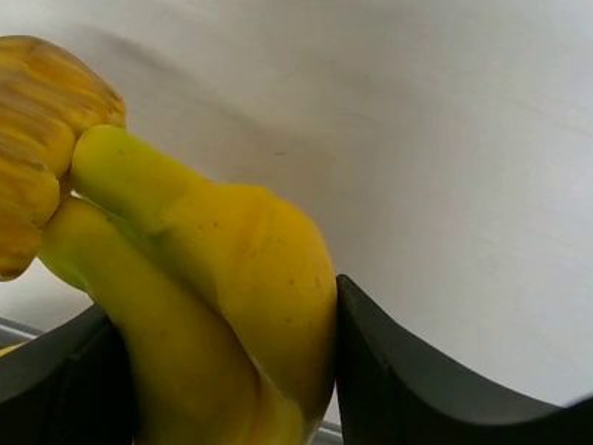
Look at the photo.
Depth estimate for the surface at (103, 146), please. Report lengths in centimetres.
about 11.4 cm
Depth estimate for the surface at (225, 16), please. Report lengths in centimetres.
about 15.9 cm
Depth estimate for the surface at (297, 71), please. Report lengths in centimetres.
about 16.6 cm
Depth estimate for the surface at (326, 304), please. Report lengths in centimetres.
about 11.4 cm
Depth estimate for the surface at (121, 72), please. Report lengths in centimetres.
about 17.2 cm
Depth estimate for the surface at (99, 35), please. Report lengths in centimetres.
about 16.6 cm
